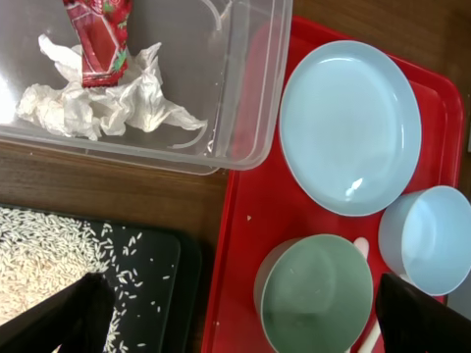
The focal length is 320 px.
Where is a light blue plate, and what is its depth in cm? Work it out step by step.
Pixel: (349, 118)
Endpoints: (350, 41), (350, 215)
Size in pixels = 215 − 41 = 174 px
Real size ≈ 18.4 cm
Depth = focal length × real size ÷ size in pixels = 320 × 18.4 ÷ 174 = 33.8 cm
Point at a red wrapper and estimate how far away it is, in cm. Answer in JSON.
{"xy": [99, 16], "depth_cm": 23.0}
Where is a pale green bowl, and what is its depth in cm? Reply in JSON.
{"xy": [313, 292], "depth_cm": 33.4}
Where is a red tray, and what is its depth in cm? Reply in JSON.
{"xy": [271, 215], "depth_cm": 32.1}
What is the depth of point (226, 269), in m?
0.303
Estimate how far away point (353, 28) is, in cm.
36.2
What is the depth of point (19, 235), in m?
0.241
